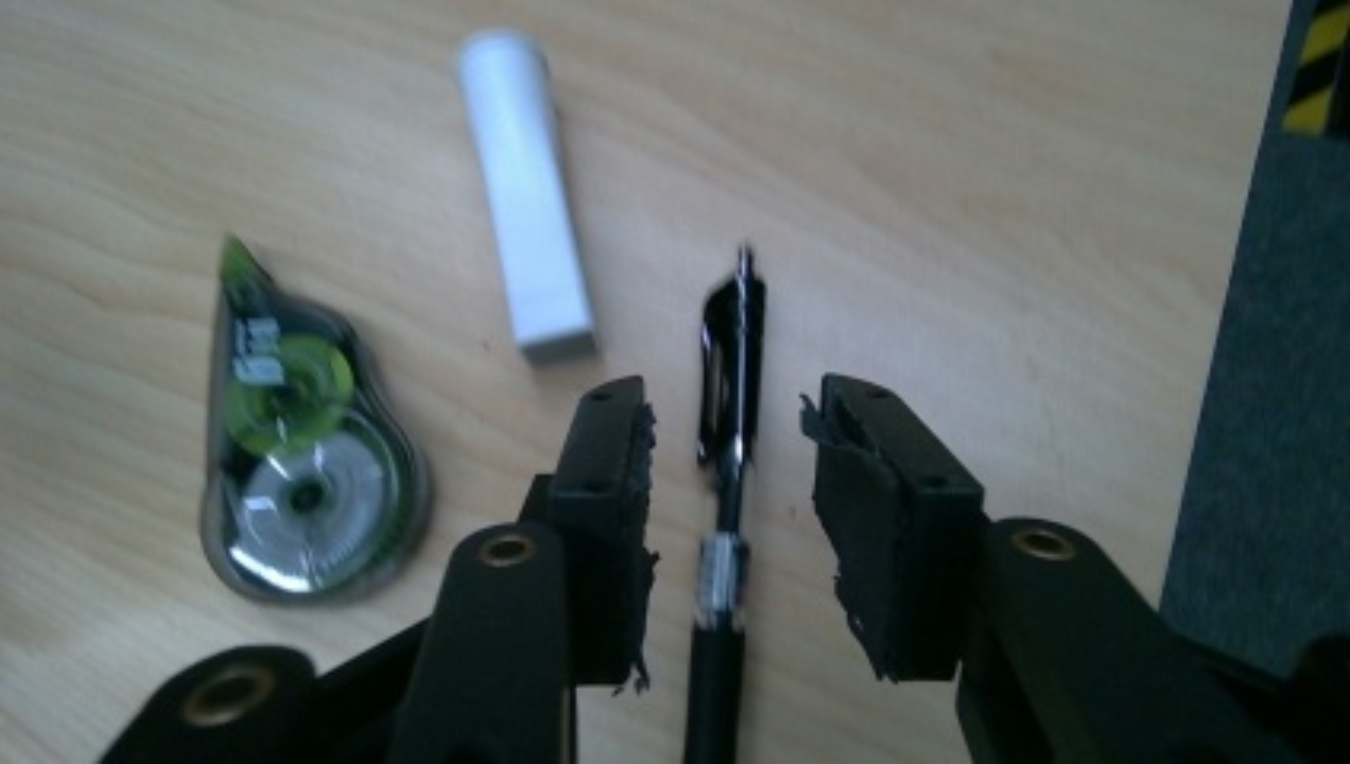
Operator: A cursor meant for the correction tape near (316, 501) was placed on the black pen near (733, 310) by mistake. Which direction, as seen in this photo, corrects it: right or left?
Robot: Left.
Operator: Which of the correction tape near (316, 501) or the black pen near (733, 310) would a wiper moving upward from the image's bottom border reach sooner?
Robot: The correction tape.
Operator: After a horizontal mirror of the image, is the black pen near (733, 310) found to the right or left of the correction tape near (316, 501)?
Robot: Left.
